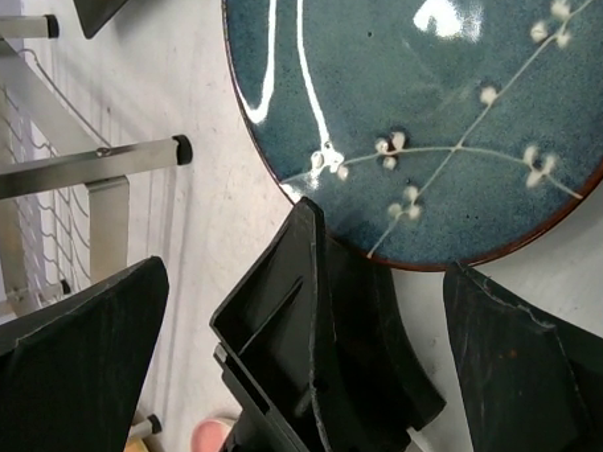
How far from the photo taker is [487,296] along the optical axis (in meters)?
0.113

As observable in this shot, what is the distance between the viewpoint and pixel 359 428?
22.6 cm

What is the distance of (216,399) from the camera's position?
0.483 m

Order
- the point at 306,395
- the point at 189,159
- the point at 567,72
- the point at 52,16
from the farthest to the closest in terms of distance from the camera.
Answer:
1. the point at 52,16
2. the point at 189,159
3. the point at 306,395
4. the point at 567,72

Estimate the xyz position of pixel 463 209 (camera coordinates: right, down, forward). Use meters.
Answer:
(0.066, -0.007, 0.207)

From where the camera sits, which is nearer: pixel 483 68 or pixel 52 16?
pixel 483 68

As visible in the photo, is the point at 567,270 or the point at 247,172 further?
the point at 247,172

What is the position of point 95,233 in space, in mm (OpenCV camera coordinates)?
(-149, 5, 383)

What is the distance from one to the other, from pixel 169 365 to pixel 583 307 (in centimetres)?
44.3

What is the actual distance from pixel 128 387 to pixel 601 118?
0.156 meters

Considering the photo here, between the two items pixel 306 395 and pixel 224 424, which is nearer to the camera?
pixel 306 395

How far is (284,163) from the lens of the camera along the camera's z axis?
27.8 cm

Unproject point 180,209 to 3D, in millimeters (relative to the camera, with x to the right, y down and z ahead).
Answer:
(-100, -14, 435)

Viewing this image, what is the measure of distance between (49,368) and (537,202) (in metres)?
0.157

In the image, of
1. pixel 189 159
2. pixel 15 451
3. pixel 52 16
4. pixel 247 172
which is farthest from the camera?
pixel 52 16

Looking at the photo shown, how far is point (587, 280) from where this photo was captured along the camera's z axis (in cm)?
19.5

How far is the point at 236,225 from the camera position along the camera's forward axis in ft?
1.237

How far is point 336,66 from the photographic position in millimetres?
251

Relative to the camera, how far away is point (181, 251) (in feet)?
1.498

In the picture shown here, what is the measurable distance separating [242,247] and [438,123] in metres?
0.200

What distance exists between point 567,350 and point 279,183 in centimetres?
21.1

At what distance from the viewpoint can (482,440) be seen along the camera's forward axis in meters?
0.116

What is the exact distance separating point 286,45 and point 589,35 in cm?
15.0
